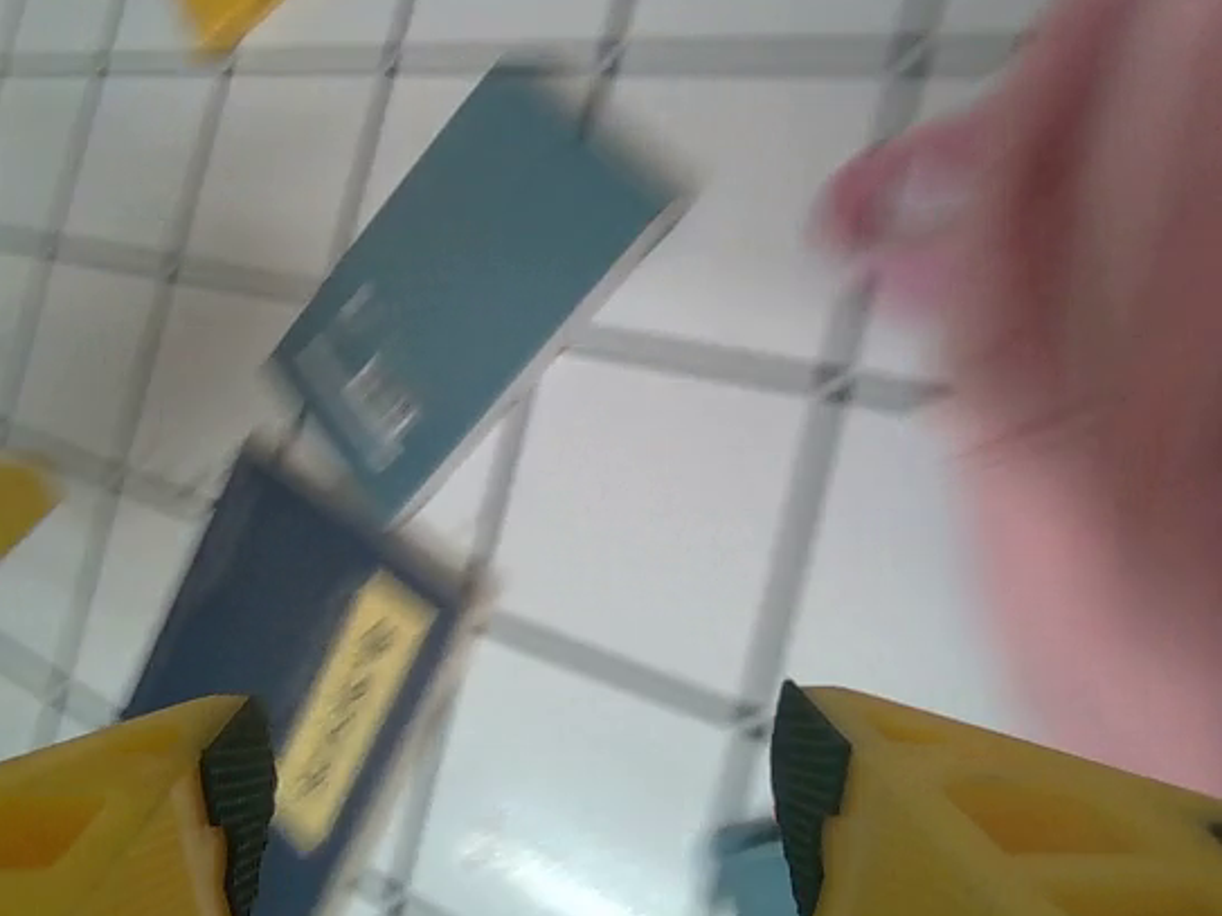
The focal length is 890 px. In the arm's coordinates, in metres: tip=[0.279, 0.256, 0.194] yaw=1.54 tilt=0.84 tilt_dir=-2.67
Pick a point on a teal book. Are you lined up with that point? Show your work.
Teal book: pixel (525, 214)
Going straight down, the gripper lands at: (826, 668)
Error right in the picture ~ -0.080 m
Error up in the picture ~ 0.149 m
Picture right, in the arm's axes = (cos(yaw), sin(yaw)) = (cos(1.54), sin(1.54)) = (0.031, 1.000)
Picture up, in the arm's axes = (-sin(yaw), cos(yaw)) = (-1.000, 0.031)
Move = error right * picture right + error up * picture up = -0.080 * (0.031, 1.000) + 0.149 * (-1.000, 0.031) = (-0.151, -0.075) m
New position = tip + move = (0.279, 0.256) + (-0.151, -0.075) = (0.128, 0.181) m
Distance to move = sqrt((-0.151)**2 + (-0.075)**2) = 0.169 m
Lined up (within 0.02 m)? 0.169 >= 0.02, so no
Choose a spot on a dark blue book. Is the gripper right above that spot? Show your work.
Dark blue book: pixel (304, 613)
Going straight down, the gripper lands at: (826, 668)
Error right in the picture ~ -0.183 m
Error up in the picture ~ 0.019 m
Picture right, in the arm's axes = (cos(yaw), sin(yaw)) = (cos(1.54), sin(1.54)) = (0.031, 1.000)
Picture up, in the arm's axes = (-sin(yaw), cos(yaw)) = (-1.000, 0.031)
Move = error right * picture right + error up * picture up = -0.183 * (0.031, 1.000) + 0.019 * (-1.000, 0.031) = (-0.025, -0.182) m
New position = tip + move = (0.279, 0.256) + (-0.025, -0.182) = (0.254, 0.074) m
Distance to move = sqrt((-0.025)**2 + (-0.182)**2) = 0.184 m
Lined up (within 0.02 m)? 0.184 >= 0.02, so no
